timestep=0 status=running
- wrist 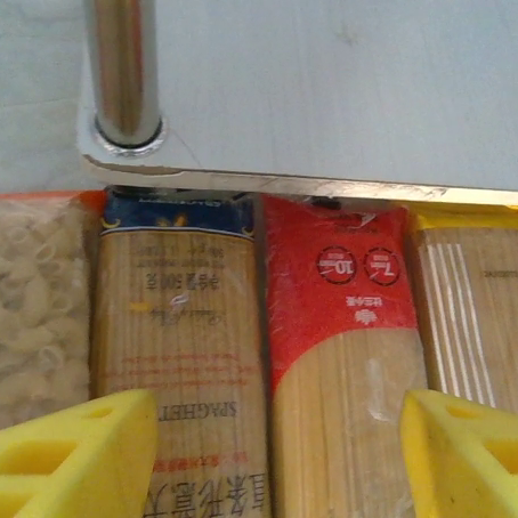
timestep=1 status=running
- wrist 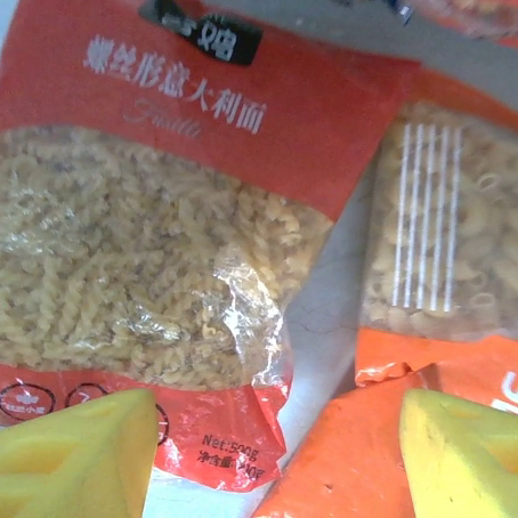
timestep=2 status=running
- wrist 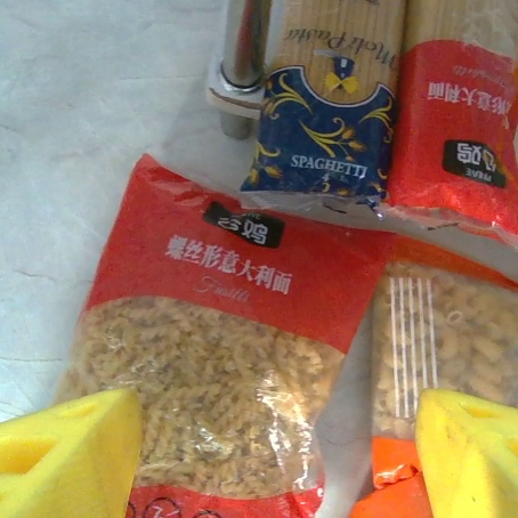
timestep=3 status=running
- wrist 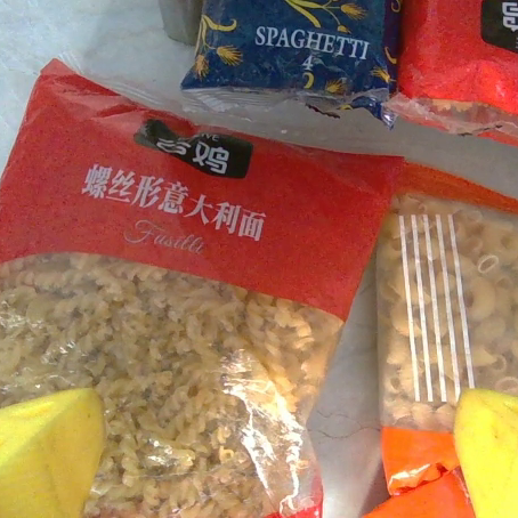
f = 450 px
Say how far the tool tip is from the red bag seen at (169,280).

92 mm.

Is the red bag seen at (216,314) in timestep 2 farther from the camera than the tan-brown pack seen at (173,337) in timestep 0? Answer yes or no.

Yes.

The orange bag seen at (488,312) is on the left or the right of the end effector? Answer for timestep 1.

Right.

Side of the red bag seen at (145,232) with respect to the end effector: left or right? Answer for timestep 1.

Left.

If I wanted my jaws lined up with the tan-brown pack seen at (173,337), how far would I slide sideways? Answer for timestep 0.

45 mm to the left.

